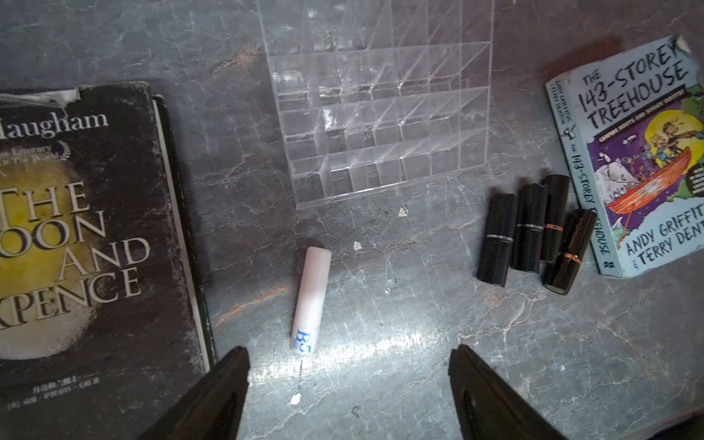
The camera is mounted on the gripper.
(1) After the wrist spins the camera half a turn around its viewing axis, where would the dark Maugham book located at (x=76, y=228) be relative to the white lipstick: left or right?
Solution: Right
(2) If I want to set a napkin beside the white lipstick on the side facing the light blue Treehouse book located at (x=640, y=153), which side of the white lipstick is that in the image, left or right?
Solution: Right
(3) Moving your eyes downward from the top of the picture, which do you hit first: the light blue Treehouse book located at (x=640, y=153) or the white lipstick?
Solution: The light blue Treehouse book
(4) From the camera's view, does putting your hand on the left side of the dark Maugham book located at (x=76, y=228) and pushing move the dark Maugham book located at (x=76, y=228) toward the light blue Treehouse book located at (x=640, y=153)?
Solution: Yes
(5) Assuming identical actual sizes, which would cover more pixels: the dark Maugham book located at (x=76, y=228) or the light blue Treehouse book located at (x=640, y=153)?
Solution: The dark Maugham book
